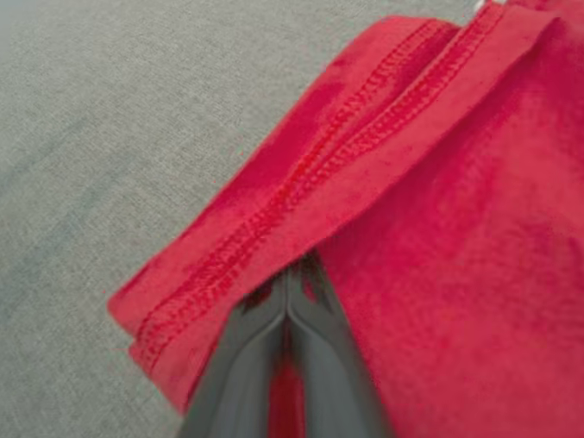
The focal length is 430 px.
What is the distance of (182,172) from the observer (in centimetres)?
17.4

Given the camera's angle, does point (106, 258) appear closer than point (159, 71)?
Yes

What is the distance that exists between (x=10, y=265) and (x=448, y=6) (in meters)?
0.232

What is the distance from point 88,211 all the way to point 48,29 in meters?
0.197

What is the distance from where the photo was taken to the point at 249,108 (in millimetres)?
188

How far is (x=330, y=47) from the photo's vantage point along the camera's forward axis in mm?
203

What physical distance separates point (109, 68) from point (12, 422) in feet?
0.604

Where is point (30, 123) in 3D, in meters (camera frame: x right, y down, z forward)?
(-0.141, -0.052, 0.222)

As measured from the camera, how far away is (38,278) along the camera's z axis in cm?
16.2

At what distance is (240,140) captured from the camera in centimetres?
17.6

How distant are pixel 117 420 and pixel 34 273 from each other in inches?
2.94

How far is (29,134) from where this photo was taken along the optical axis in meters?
0.216

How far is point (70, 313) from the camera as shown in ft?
0.490

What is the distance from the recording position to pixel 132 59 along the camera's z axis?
0.774 feet

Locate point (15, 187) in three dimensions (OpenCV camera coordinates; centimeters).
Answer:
(-13.1, -1.5, 19.5)

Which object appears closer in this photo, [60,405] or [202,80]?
[60,405]

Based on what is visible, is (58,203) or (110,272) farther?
(58,203)
